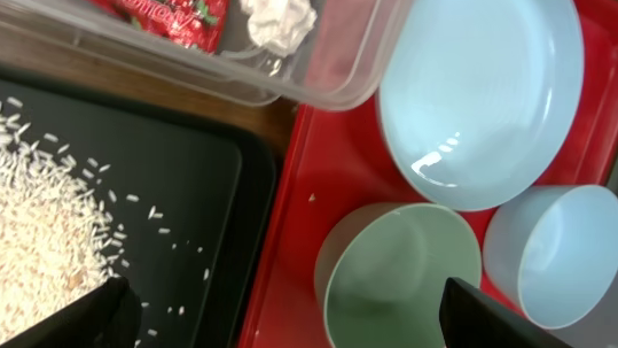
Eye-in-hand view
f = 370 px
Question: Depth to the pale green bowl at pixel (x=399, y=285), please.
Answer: 292 mm

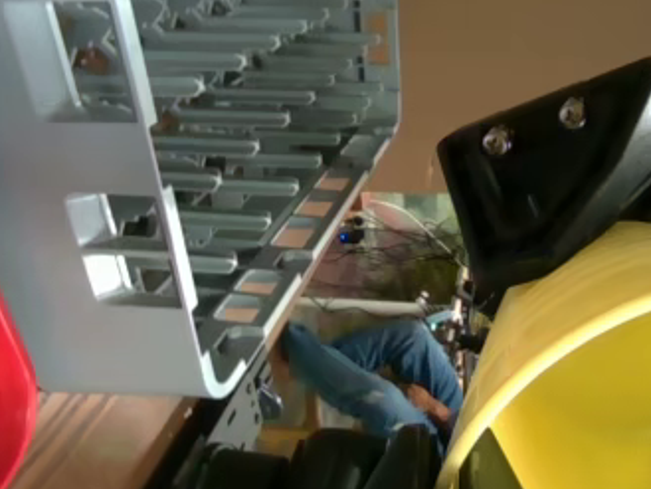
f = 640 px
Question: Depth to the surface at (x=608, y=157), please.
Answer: 121 mm

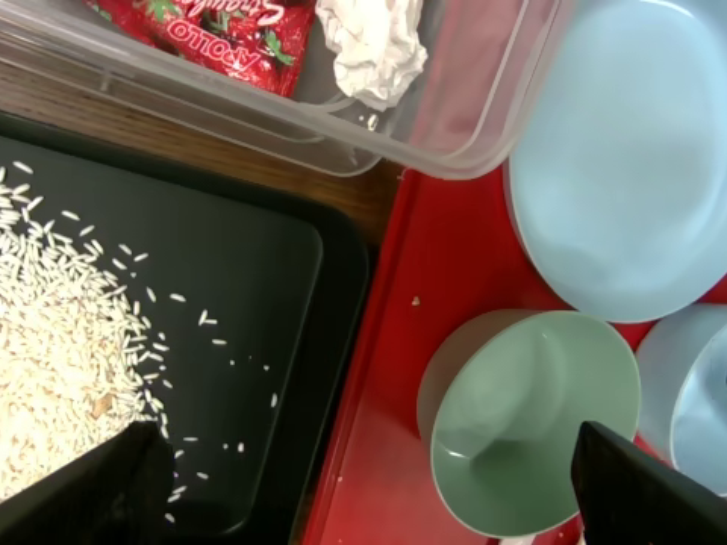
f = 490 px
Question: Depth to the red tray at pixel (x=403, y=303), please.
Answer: 249 mm

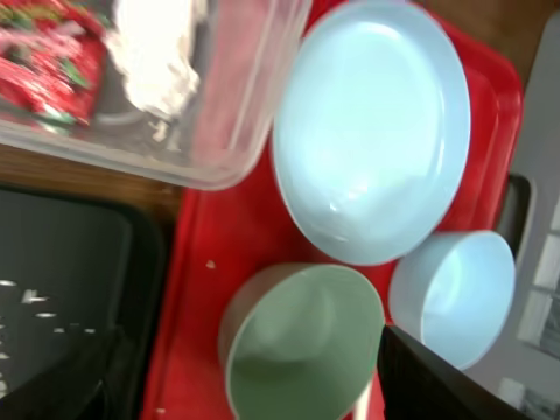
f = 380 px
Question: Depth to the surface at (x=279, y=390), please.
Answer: 273 mm

